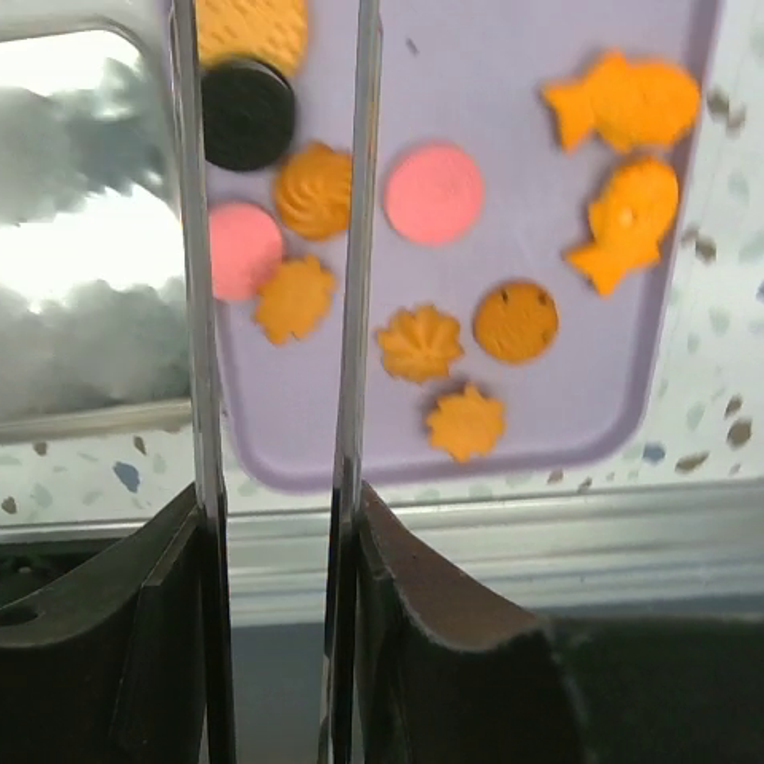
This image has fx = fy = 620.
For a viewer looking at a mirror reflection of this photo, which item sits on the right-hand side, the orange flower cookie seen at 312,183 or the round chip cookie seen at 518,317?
The orange flower cookie
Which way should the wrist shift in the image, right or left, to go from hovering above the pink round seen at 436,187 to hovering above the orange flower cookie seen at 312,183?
Left
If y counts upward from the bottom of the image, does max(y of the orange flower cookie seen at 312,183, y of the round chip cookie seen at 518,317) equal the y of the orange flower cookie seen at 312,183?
Yes
